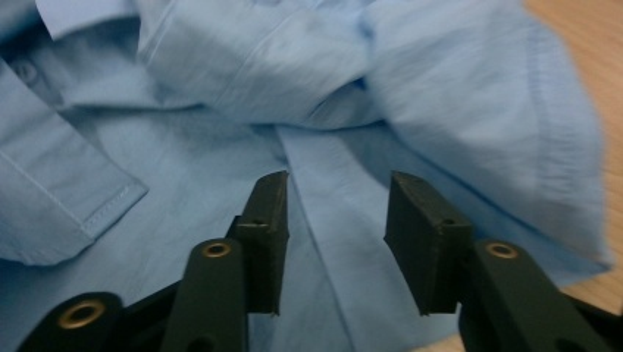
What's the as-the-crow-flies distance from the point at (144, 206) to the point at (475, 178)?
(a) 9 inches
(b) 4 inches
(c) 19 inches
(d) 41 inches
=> (b) 4 inches
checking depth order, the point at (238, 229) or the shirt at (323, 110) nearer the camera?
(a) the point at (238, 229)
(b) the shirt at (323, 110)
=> (a) the point at (238, 229)
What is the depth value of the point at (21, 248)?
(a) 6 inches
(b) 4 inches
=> (b) 4 inches
